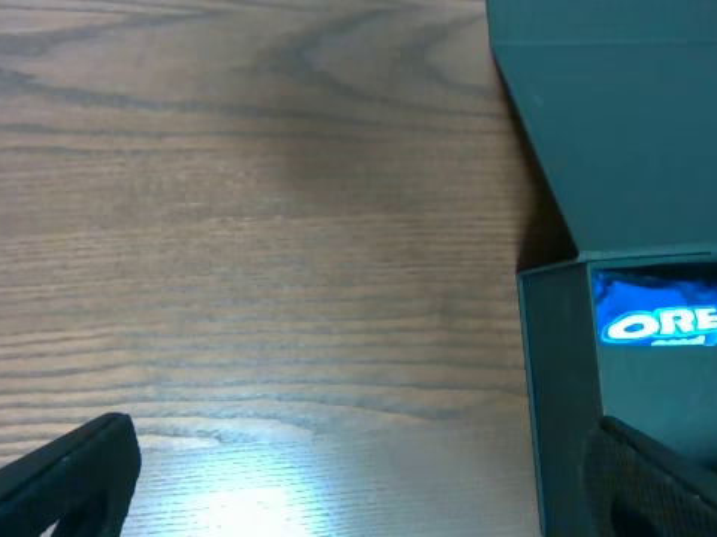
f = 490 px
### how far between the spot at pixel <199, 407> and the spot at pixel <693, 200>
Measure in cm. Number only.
33.0

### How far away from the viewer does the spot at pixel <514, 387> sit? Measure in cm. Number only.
33.1

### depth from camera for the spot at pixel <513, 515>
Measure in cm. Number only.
32.3

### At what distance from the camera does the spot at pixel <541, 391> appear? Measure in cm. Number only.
31.3

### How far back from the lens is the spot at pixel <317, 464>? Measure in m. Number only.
0.312

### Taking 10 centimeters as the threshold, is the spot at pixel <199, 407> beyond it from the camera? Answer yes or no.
yes

